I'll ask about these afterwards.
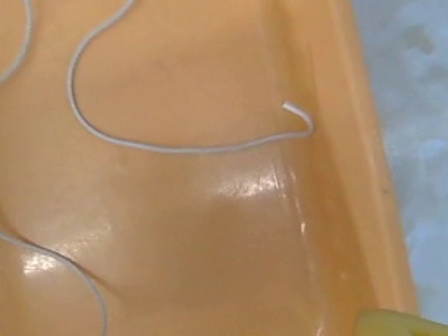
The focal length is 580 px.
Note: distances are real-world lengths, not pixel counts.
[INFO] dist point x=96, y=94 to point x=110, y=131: 1.6 cm.
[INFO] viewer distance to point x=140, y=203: 22.9 cm.
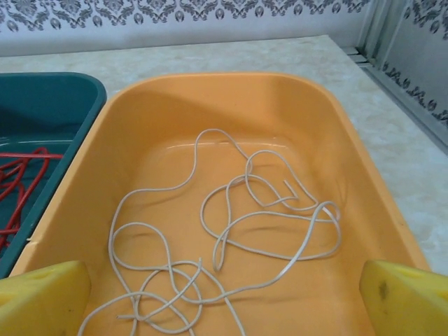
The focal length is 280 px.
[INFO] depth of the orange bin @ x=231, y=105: 23.5 cm.
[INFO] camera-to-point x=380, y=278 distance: 8.3 cm.
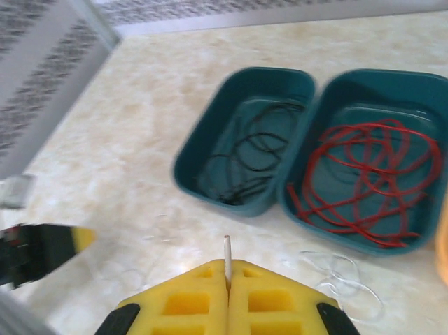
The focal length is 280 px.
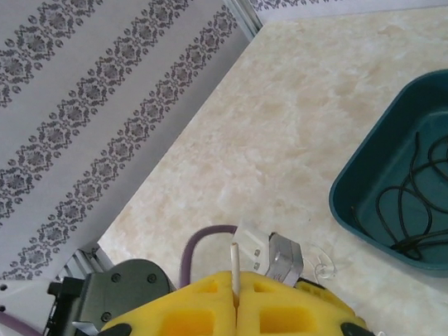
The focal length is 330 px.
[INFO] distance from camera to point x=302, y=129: 57.4 cm.
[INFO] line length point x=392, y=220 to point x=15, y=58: 68.0 cm.
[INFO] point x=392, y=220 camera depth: 39.7 cm.
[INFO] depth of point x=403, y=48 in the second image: 39.7 cm.
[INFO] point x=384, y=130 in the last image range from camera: 41.6 cm.
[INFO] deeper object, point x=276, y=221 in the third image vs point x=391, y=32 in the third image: Point x=391, y=32 in the third image.
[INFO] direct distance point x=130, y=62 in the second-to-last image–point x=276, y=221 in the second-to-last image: 61.2 cm.
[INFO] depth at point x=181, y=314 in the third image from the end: 15.2 cm.
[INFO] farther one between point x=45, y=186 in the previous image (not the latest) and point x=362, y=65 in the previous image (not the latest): Point x=45, y=186 in the previous image (not the latest).
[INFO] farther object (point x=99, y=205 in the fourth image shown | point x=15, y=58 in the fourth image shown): Point x=99, y=205 in the fourth image shown.
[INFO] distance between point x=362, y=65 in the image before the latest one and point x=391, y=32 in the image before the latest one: 8.7 cm.
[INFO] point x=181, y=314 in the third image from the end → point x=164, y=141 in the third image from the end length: 14.6 cm.
